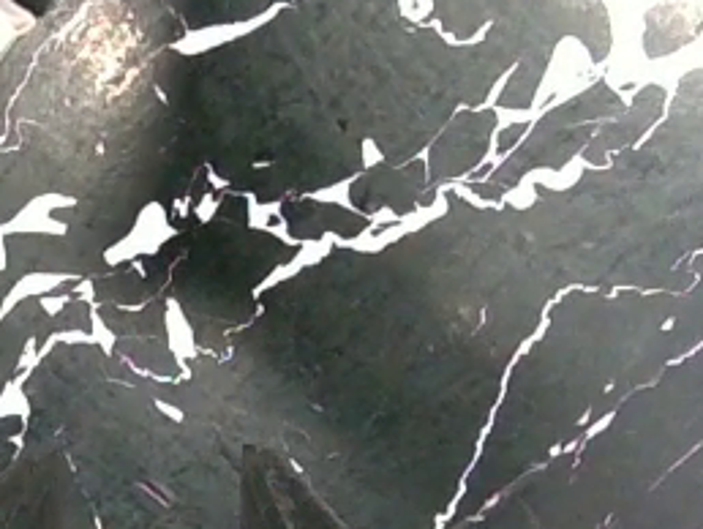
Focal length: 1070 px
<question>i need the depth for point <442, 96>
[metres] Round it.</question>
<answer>roughly 0.18 m</answer>
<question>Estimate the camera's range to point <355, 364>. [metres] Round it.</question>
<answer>roughly 0.20 m</answer>
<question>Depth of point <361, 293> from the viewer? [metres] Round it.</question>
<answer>roughly 0.20 m</answer>
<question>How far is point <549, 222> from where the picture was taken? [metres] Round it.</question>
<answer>roughly 0.19 m</answer>
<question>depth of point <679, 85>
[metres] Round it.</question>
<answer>roughly 0.19 m</answer>
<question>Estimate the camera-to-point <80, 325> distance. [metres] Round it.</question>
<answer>roughly 0.20 m</answer>
